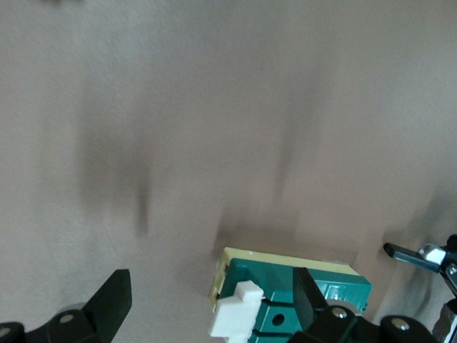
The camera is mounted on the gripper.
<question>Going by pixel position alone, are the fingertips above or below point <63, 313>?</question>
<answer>above</answer>
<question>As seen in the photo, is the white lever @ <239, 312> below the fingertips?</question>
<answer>yes</answer>
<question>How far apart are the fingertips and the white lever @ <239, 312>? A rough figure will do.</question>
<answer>3 centimetres</answer>
